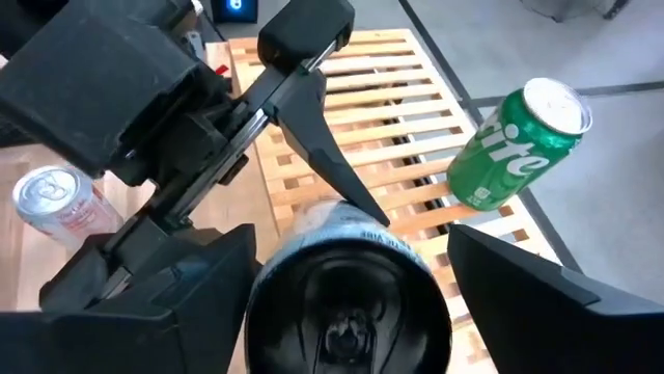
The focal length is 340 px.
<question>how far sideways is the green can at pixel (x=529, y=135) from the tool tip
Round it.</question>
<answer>right by 14 centimeters</answer>
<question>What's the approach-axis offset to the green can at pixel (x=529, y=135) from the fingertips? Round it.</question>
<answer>roughly 15 centimeters</answer>
